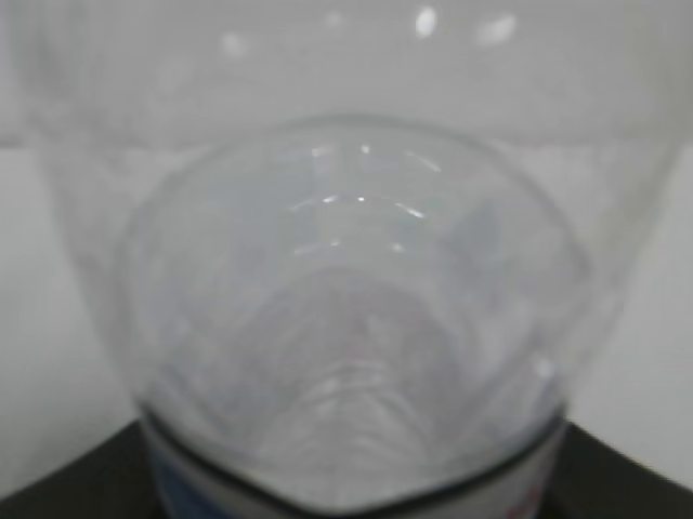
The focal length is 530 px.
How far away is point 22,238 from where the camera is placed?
36.2 cm

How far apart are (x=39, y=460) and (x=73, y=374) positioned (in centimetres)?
4.6

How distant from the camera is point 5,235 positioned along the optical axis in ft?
1.198

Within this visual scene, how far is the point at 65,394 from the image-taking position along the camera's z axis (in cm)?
25.8

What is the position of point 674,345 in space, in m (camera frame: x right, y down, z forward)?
(0.152, 0.050, 0.251)

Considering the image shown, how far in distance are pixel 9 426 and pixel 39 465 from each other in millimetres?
30

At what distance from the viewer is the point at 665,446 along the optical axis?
0.212 m

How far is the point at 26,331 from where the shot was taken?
29.2cm

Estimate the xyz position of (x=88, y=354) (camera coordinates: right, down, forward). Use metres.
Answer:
(-0.135, 0.059, 0.277)

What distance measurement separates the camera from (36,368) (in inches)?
10.67

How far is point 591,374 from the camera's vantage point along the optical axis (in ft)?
0.794

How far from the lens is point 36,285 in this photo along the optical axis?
1.055ft

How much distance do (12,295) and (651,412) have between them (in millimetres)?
341

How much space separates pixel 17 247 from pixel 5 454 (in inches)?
6.54

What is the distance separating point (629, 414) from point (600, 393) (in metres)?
0.014

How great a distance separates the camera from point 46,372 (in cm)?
26.9

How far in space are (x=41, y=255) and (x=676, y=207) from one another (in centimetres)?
40.1

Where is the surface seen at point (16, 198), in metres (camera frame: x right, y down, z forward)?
(-0.249, -0.031, 0.401)
